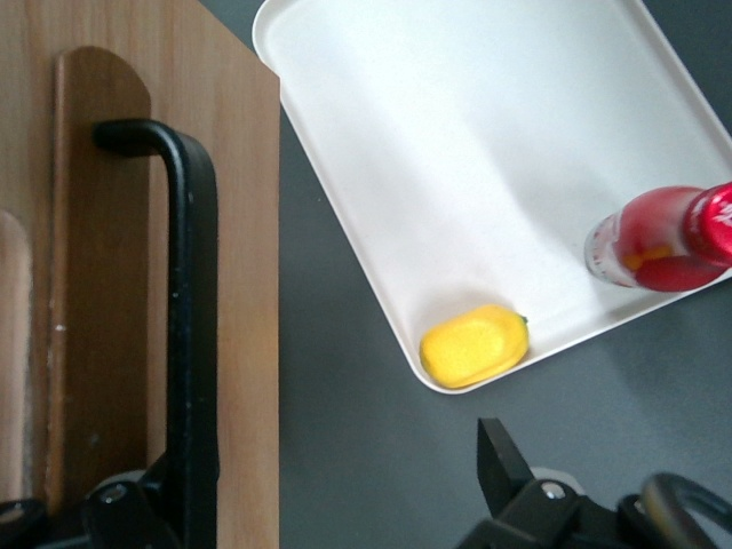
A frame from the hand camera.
Q1. Estimate depth: the point at (390, 512). (Unit: centimetres)
A1. 37.5 cm

Q2. Of the two, the point at (683, 176) and the point at (37, 447), which one is farther back?
A2. the point at (683, 176)

Q3. is the camera less than 80 cm away from the point at (475, 317)
A3. yes

Q4. How far is the point at (689, 383) from where the picture was taken in centimetres?
A4. 31.1 cm

Q5. From this vantage point, how far off is the point at (55, 102) in centimetres?
A5. 11.5 cm

Q6. Estimate how far from the lens the point at (496, 485) is. (Unit: centimetres)
A6. 11.5 cm

Q7. What distance is there between the point at (683, 176) and the point at (390, 512) in centimetres?
A7. 34.9 cm

